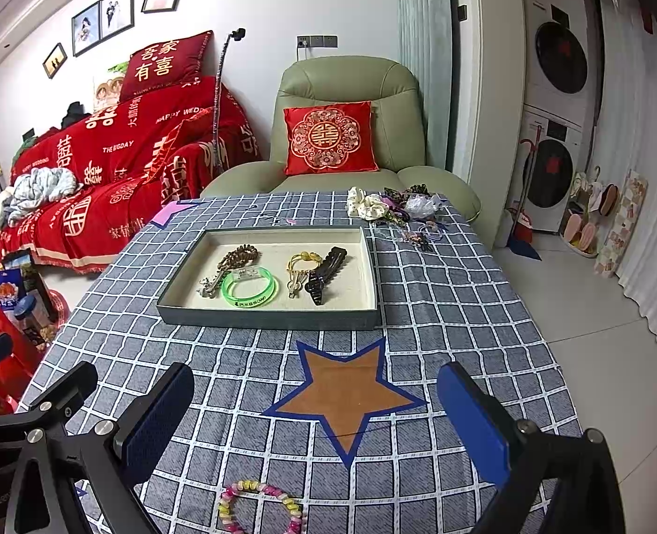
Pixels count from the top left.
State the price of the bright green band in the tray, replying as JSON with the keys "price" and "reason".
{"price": null, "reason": "The photo doesn't show what the band cost, so I can't tell."}
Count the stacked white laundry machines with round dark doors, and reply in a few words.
Two machines
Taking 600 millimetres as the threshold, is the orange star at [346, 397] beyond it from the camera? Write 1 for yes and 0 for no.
0
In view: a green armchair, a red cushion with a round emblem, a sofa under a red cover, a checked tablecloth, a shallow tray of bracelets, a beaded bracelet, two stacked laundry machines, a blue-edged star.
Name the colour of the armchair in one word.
Green
